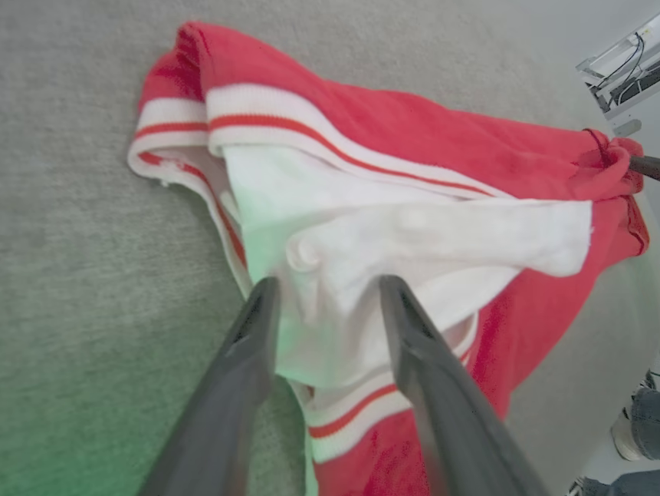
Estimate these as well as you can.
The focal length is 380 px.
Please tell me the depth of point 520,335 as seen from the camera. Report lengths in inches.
7.7 inches.
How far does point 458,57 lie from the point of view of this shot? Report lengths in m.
0.265 metres.
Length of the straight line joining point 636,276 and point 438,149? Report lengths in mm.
254 millimetres.
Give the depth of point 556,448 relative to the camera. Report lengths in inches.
7.9 inches.
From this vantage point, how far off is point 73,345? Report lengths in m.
0.102 metres.
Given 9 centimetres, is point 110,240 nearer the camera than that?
No.
